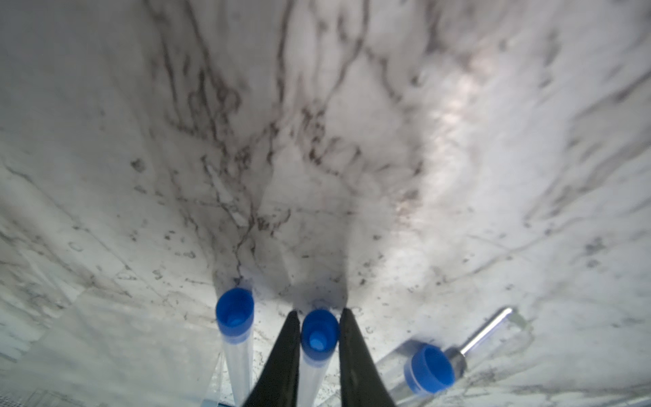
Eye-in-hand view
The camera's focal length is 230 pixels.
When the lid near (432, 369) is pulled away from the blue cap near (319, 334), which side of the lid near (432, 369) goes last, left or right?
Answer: left
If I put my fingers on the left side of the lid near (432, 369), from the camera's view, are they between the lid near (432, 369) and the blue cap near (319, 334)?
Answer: yes
